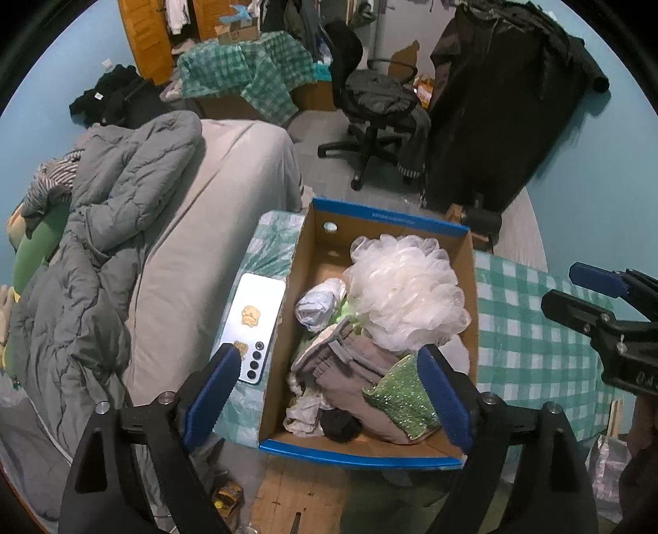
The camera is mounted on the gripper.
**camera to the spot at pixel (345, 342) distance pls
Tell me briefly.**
About 27.5 cm from the camera.

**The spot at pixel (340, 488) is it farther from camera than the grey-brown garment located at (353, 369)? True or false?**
True

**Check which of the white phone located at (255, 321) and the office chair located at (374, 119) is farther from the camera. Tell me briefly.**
It would be the office chair.

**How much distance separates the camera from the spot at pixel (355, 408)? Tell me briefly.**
Estimated at 26.3 cm.

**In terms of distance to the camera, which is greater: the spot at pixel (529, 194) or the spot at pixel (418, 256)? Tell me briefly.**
The spot at pixel (529, 194), by depth.

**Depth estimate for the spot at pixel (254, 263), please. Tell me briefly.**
40.2 cm.

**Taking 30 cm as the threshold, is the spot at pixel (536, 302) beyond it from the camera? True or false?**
True

